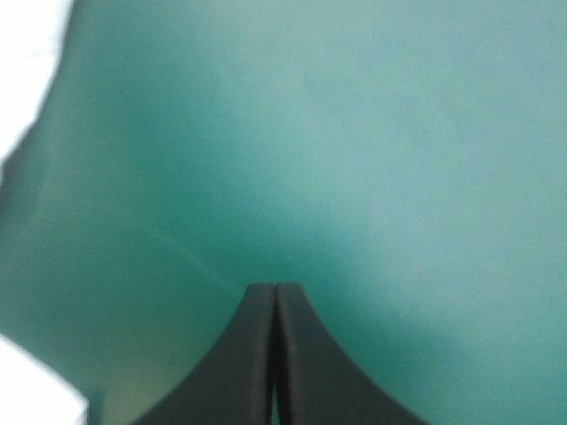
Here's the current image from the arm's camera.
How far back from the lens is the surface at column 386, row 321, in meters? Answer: about 0.173 meters
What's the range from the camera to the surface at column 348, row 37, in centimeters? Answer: about 17.6 centimeters
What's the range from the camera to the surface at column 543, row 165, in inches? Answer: about 6.7 inches
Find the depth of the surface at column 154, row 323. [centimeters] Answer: about 18.1 centimeters
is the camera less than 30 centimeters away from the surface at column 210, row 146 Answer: yes
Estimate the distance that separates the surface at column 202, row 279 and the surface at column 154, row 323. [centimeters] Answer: about 2.5 centimeters
